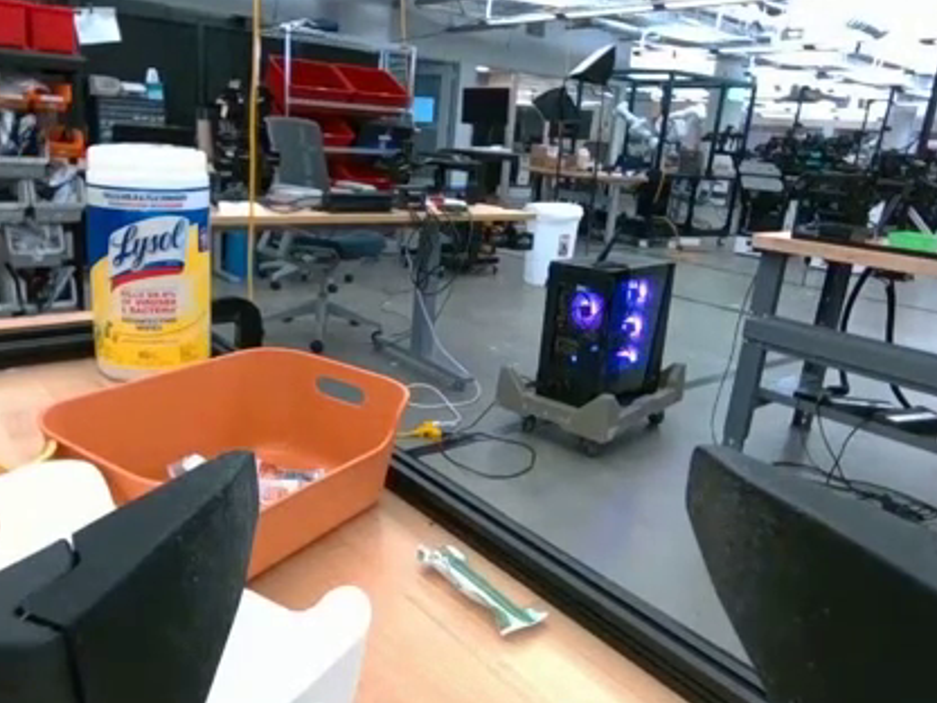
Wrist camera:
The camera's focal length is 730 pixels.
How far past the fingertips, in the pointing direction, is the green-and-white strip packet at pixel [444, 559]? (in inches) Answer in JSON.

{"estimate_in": 10.5}

